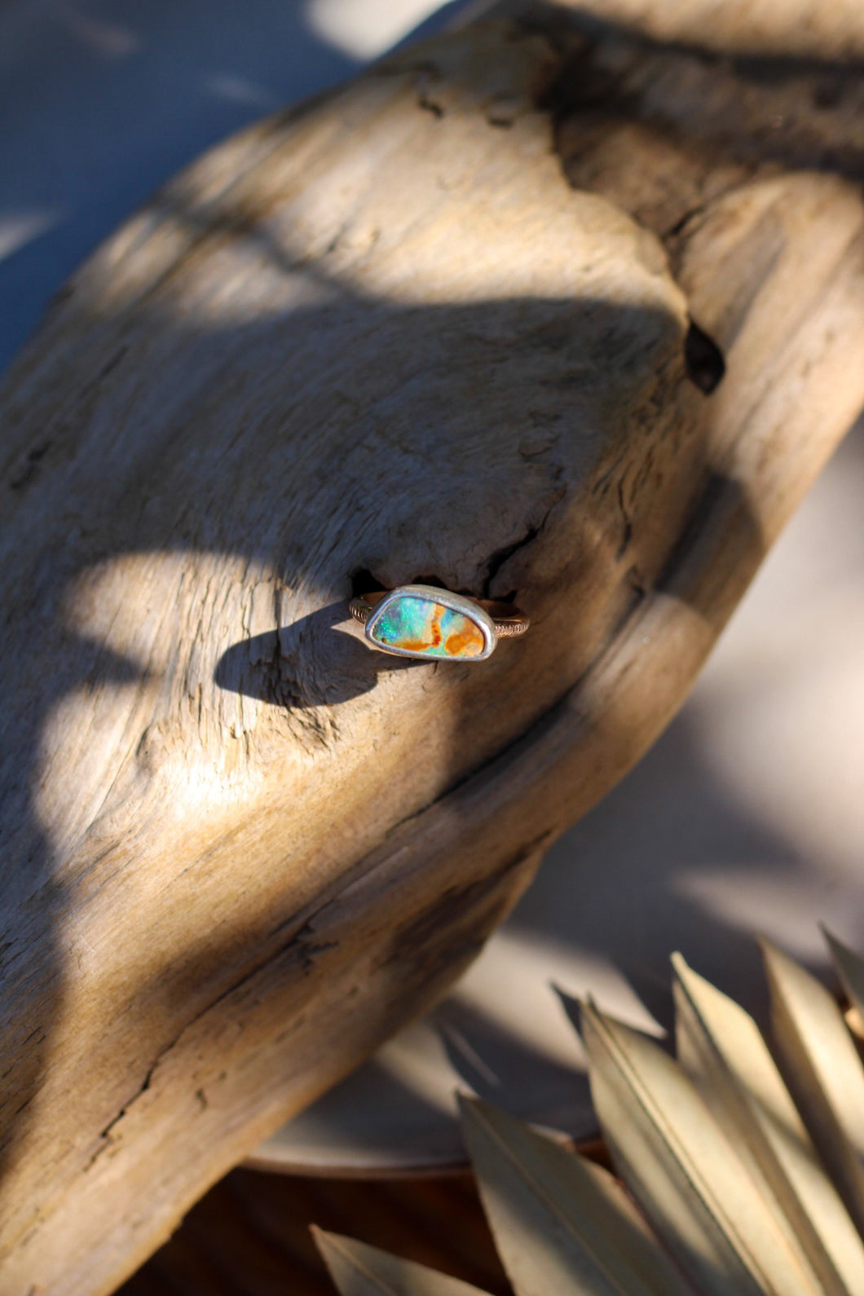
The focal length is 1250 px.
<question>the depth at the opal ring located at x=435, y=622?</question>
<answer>The opal ring located at x=435, y=622 sits about 14 cm away.</answer>
